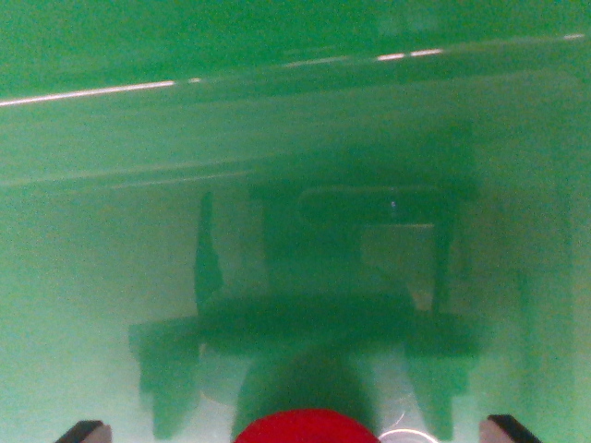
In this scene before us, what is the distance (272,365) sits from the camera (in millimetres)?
202

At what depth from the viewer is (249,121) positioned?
0.620ft

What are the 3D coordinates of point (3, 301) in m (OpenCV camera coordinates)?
(-0.104, 0.026, 0.199)

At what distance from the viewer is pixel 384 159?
0.190 metres

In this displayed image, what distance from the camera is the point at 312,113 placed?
188 mm

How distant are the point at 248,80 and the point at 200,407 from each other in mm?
116

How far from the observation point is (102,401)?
0.205m

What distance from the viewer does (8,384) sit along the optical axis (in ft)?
0.669

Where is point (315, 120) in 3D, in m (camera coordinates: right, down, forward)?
(0.005, -0.036, 0.189)

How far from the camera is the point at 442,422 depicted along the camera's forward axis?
204 millimetres

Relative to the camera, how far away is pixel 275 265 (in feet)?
0.645
